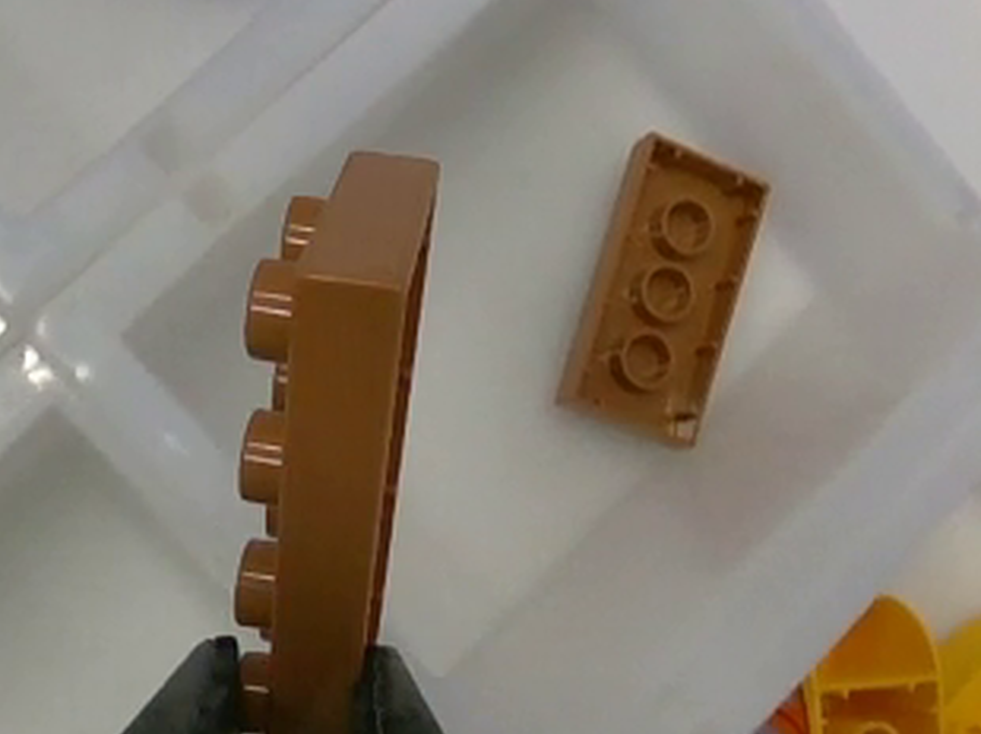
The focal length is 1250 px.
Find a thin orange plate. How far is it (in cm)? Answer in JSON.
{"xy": [343, 495], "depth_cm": 11.8}
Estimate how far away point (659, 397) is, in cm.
28.2
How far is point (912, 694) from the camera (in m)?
0.261
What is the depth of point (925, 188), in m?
0.258
